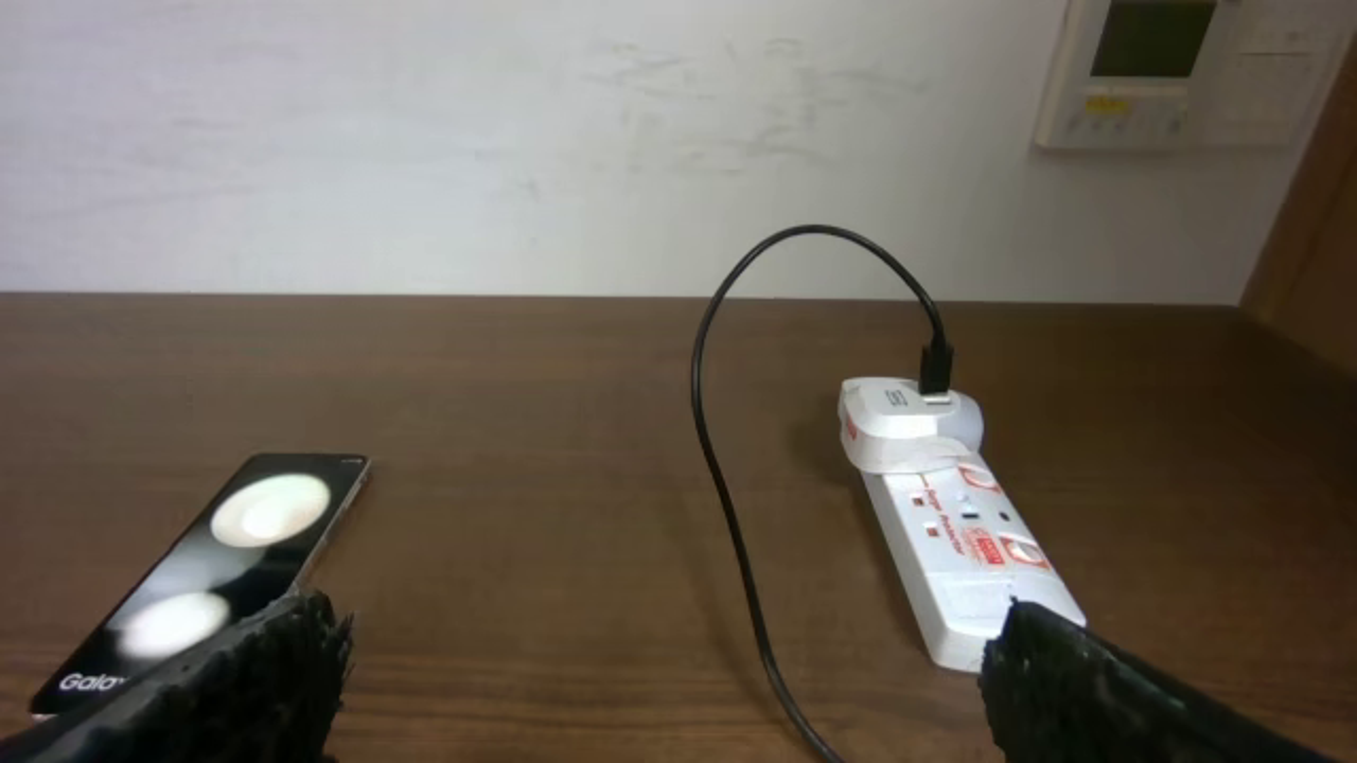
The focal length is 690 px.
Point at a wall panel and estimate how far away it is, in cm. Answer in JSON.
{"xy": [1177, 68], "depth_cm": 52.1}
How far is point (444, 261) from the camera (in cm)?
60.7
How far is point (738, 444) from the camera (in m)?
0.432
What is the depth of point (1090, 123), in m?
0.542
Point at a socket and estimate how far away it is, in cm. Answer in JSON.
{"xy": [953, 516], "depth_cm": 33.4}
